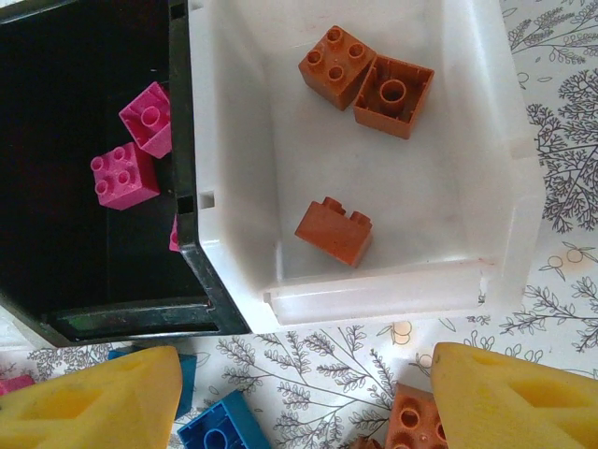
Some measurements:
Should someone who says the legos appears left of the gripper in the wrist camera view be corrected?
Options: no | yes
no
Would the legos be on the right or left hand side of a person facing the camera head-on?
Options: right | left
right
